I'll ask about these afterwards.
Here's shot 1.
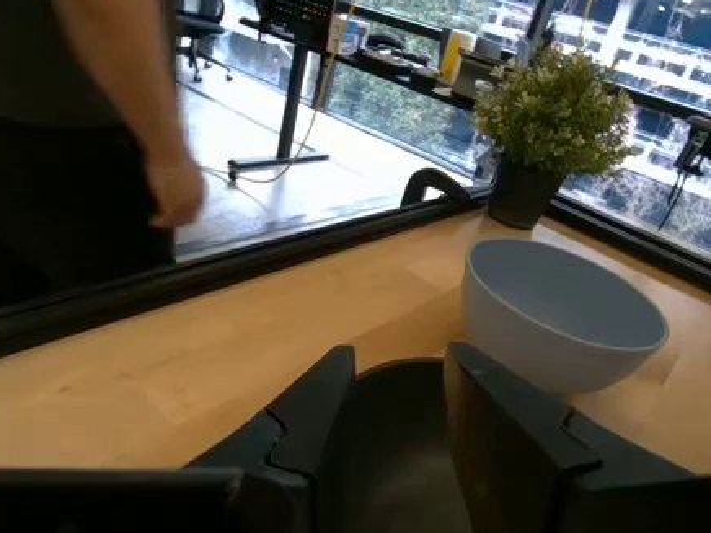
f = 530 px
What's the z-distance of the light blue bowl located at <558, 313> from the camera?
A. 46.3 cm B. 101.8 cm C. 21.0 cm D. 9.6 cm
A

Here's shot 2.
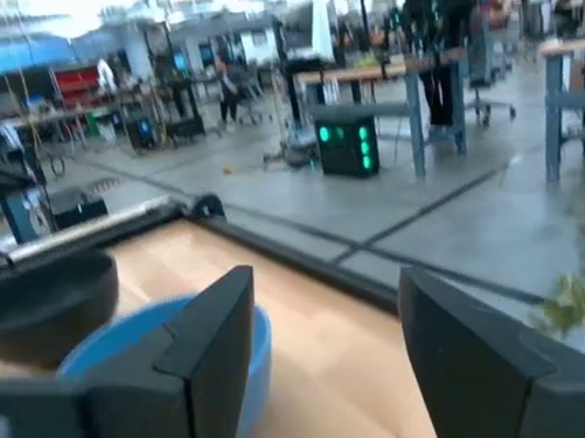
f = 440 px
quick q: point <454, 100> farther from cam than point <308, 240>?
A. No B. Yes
B

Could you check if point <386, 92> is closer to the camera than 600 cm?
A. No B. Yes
B

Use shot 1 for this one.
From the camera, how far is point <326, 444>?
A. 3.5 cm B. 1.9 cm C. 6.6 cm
C

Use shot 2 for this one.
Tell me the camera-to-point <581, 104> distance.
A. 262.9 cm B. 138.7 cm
A

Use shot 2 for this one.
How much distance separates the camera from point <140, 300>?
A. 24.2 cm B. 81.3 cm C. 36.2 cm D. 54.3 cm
D

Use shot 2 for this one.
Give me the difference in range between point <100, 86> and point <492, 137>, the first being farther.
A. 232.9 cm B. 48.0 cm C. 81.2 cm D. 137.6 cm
D

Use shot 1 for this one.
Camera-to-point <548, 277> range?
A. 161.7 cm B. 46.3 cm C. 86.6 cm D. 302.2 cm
B

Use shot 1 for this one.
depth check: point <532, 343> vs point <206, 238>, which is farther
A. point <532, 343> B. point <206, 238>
B

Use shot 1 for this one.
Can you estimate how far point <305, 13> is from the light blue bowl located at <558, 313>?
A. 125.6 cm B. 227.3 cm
B

